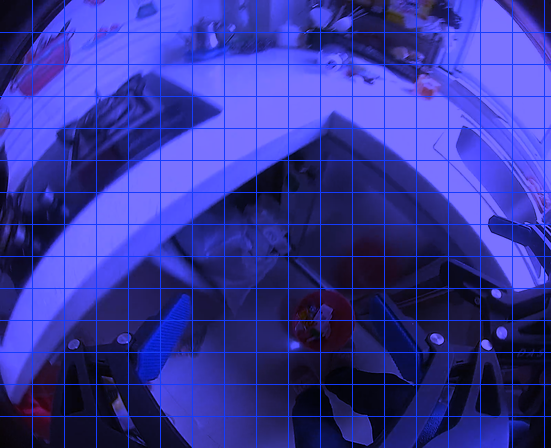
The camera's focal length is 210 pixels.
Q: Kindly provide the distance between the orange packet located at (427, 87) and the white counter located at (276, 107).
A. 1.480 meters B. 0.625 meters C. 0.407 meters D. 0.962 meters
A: C
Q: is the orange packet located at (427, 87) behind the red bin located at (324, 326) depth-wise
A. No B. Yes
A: A
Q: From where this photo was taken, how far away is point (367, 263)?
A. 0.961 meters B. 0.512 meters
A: B
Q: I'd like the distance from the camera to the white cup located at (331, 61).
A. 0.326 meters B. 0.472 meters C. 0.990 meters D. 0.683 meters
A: A
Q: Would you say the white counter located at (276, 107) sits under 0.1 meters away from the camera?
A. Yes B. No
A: B
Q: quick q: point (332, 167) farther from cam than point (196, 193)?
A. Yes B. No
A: A
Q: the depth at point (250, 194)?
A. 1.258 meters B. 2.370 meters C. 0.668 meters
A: C
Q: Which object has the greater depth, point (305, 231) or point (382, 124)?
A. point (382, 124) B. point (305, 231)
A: B
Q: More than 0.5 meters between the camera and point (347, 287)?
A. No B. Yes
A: B
